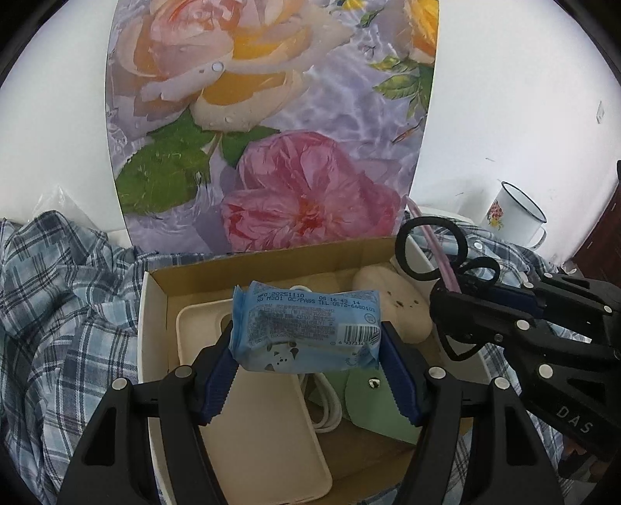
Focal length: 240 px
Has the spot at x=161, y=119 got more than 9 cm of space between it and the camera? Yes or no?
Yes
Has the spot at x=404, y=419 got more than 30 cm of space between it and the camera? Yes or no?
No
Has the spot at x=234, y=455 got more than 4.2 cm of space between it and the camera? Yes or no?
Yes
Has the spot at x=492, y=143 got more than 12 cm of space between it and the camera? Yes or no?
Yes
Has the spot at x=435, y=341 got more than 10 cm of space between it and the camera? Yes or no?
Yes
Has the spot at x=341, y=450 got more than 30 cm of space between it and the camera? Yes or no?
No
